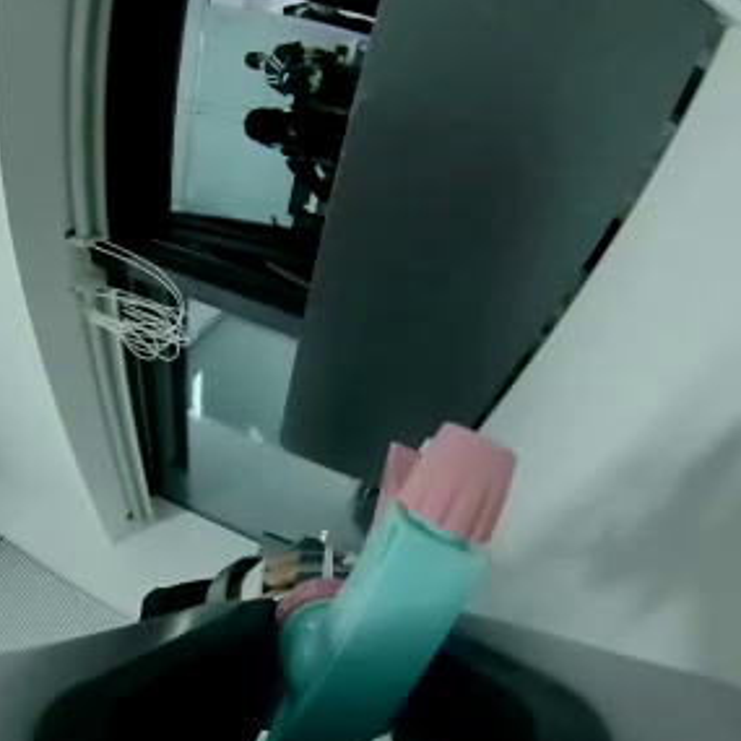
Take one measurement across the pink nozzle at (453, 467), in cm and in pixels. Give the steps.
Physical size ≈ 1.8 cm
Endpoints: (427, 523), (472, 429)
Size in pixels = √((472 − 427)² + (523 − 429)²) = 104 px
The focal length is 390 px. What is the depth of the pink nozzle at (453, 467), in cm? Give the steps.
Depth = focal length × physical size / size in pixels = 390 × 1.8 / 104 = 6.8 cm
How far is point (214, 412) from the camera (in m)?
2.04
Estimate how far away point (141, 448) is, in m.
1.56
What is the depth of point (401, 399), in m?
0.47
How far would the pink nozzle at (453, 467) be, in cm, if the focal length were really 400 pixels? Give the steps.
Depth = focal length × physical size / size in pixels = 400 × 1.8 / 104 = 6.9 cm
